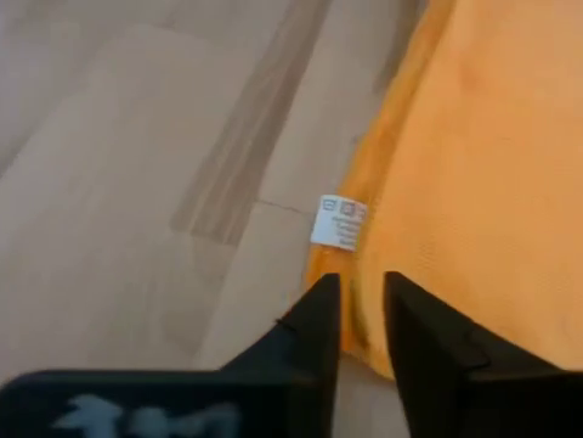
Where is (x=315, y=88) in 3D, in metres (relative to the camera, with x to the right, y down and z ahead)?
(0.012, -0.063, 0.189)

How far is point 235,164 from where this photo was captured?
0.166 meters

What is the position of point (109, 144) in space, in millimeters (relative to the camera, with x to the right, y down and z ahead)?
(-74, -31, 168)

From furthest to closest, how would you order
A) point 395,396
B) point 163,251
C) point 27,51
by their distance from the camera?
point 27,51, point 163,251, point 395,396

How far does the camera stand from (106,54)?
0.630 ft

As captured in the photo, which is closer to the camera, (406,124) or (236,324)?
(236,324)

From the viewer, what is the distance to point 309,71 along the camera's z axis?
19.5 centimetres

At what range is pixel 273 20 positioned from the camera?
0.693 feet

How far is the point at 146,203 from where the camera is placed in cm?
15.6

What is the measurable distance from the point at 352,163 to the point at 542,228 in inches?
3.16

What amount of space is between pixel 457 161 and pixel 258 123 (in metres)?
0.088

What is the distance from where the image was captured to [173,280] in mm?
142

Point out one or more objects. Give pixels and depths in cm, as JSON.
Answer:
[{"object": "small white label", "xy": [339, 224], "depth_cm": 14.8}]

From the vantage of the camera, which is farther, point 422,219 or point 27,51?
point 27,51

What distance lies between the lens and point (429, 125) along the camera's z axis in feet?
0.543

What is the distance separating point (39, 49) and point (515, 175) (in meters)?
0.222

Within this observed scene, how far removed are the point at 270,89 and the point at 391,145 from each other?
0.066m

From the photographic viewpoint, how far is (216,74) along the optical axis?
0.624 ft
